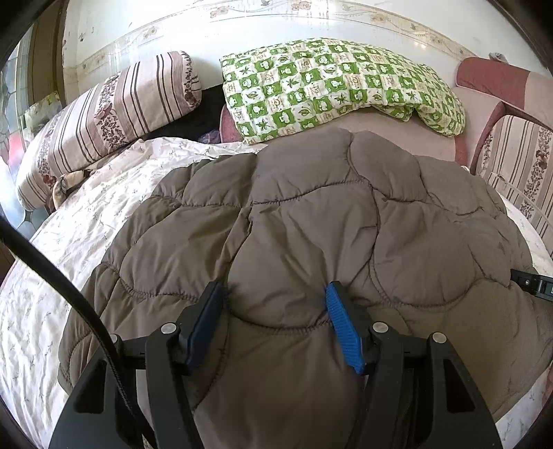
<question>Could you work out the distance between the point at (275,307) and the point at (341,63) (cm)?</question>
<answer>Roughly 51.6 centimetres</answer>
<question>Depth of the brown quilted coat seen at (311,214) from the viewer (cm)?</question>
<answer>Roughly 13.9 centimetres</answer>
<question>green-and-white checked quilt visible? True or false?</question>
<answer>True</answer>
